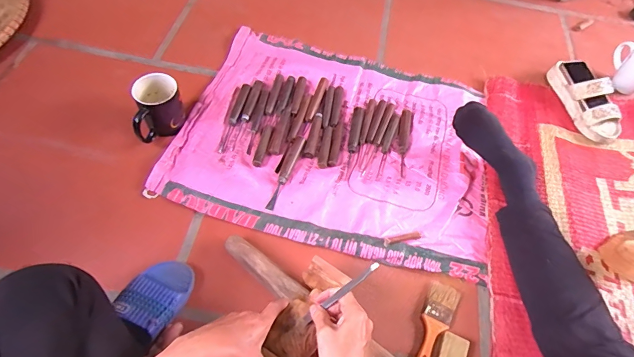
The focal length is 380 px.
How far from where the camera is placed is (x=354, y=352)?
450 mm

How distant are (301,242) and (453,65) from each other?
606 millimetres

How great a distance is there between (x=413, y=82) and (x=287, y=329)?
64.1 centimetres

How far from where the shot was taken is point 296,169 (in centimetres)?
74.2

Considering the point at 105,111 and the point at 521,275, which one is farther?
the point at 105,111

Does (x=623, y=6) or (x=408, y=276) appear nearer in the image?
(x=408, y=276)

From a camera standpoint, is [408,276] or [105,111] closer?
[408,276]

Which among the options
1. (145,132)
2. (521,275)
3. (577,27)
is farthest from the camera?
(577,27)

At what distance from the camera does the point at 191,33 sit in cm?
92.2

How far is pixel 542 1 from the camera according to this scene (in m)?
1.137

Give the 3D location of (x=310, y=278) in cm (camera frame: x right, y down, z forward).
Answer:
(-1.0, 15.2, 58.1)

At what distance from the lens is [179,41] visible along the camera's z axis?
90.3cm

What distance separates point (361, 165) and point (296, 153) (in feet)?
0.440

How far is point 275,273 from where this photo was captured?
1.992 ft

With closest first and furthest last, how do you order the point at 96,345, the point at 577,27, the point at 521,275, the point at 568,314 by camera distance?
1. the point at 96,345
2. the point at 568,314
3. the point at 521,275
4. the point at 577,27

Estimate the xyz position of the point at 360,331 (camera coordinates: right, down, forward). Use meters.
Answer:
(0.053, 0.185, 0.462)

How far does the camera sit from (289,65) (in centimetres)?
88.7

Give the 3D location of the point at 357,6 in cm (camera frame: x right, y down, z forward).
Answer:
(12.2, -51.8, 113.9)

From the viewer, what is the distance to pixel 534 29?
1.061 m

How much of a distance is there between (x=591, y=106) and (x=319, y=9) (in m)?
0.733

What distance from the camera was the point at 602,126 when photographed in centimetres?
83.5

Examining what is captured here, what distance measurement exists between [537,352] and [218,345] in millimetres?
494

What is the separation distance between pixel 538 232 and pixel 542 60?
0.554m
